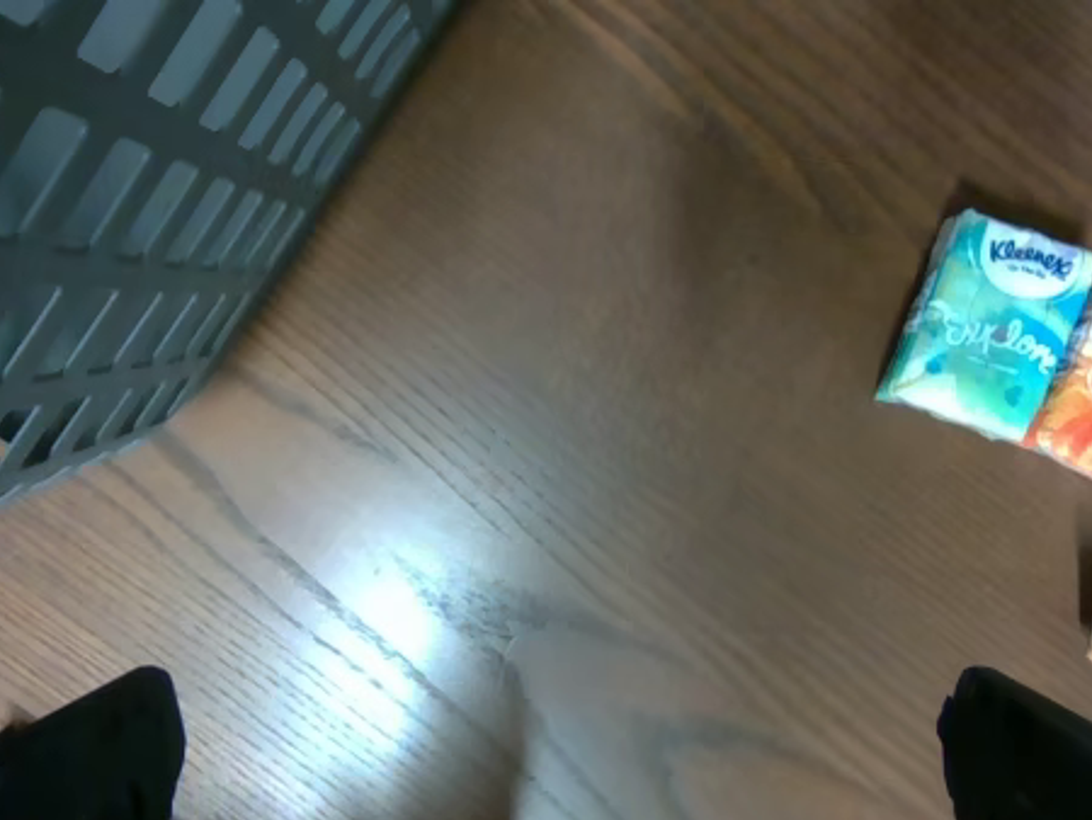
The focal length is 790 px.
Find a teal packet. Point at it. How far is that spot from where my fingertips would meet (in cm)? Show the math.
Where the fingertips would meet: pixel (545, 717), depth ≈ 9.5 cm
Teal packet: pixel (1010, 280), depth ≈ 28.1 cm
Forward = object depth - fingertip depth = 28.1 - 9.5 = 18.6 cm
Right of the fingertips ≈ 16.6 cm
Down from the fingertips ≈ -9.1 cm
Total distance = √(forward² + right² + down²) = √(18.6² + 16.6² + (-9.1)²) = 26.5 cm
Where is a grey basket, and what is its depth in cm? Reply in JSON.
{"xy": [59, 161], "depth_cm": 15.2}
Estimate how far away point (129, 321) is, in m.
0.22
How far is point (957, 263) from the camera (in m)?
0.29
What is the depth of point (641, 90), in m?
0.31
